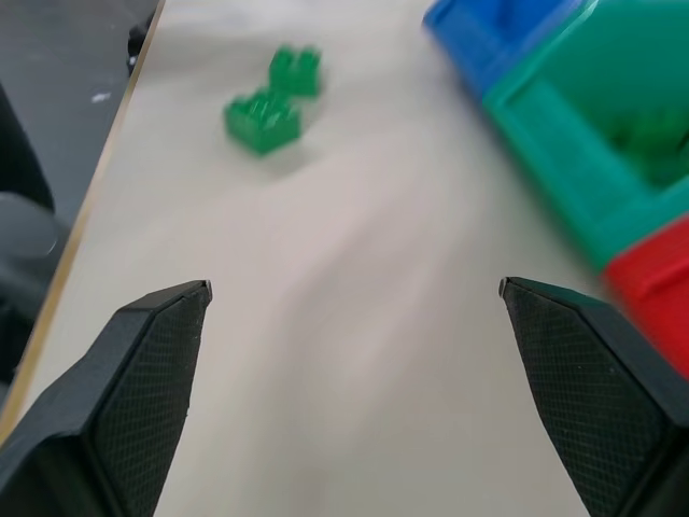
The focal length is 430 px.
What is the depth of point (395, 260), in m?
0.194
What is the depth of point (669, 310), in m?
0.136
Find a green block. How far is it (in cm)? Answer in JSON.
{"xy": [262, 121], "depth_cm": 22.3}
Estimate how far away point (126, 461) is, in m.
0.061
